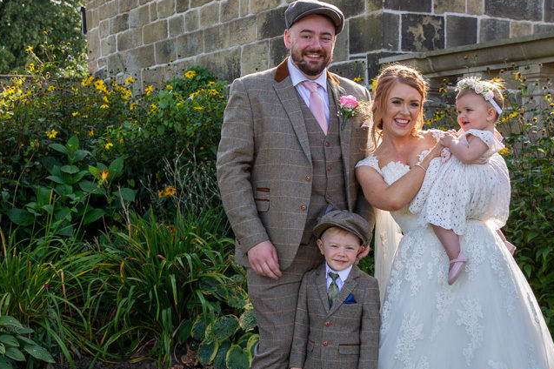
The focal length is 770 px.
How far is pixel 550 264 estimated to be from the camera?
156 inches

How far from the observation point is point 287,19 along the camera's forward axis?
3256 millimetres

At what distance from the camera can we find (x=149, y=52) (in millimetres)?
11504

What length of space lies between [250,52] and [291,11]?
6046mm

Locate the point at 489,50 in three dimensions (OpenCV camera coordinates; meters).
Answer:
(1.57, -0.99, 5.63)

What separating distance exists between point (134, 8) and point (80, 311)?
308 inches

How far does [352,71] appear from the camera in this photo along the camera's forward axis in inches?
282

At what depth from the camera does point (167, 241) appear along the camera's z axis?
16.9ft

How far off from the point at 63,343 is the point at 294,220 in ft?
7.38

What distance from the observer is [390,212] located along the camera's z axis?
11.2 feet

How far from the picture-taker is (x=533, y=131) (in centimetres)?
446

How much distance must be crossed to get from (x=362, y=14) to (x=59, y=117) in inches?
110

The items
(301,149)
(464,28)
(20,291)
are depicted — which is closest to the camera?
(301,149)

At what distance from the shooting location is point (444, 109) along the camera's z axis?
18.8 feet

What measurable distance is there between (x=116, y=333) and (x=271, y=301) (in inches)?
83.7

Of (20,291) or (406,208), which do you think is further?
(20,291)

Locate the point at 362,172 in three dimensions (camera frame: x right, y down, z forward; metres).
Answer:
(0.35, -0.05, 3.17)

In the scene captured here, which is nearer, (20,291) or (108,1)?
(20,291)

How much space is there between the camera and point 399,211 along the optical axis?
10.8 feet

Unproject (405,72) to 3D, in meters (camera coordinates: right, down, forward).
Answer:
(0.53, -0.46, 3.14)

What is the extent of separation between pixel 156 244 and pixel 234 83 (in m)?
2.17

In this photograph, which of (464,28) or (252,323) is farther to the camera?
(464,28)

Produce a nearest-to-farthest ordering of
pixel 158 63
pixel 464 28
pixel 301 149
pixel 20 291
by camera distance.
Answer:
pixel 301 149, pixel 20 291, pixel 464 28, pixel 158 63
